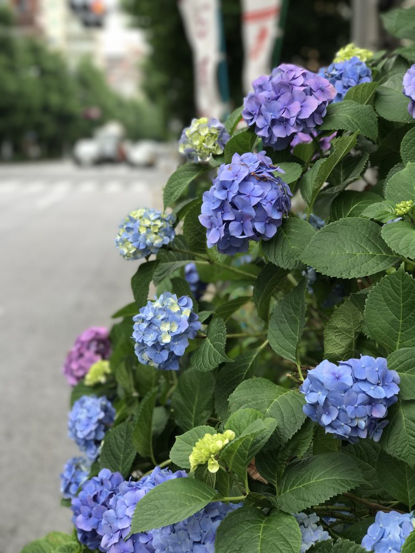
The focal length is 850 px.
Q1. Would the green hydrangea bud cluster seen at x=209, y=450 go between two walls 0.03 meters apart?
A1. no

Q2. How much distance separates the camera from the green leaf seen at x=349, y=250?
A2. From the lens, the green leaf seen at x=349, y=250 is about 1.190 meters away.

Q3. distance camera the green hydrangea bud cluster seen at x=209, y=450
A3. From the lens, the green hydrangea bud cluster seen at x=209, y=450 is about 1.114 meters away.

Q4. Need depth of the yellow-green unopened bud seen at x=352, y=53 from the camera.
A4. Seen from the camera, the yellow-green unopened bud seen at x=352, y=53 lies at a depth of 1.523 meters.

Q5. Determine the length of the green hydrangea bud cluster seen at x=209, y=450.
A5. In the real world, the longest dimension of the green hydrangea bud cluster seen at x=209, y=450 is about 0.073 meters.

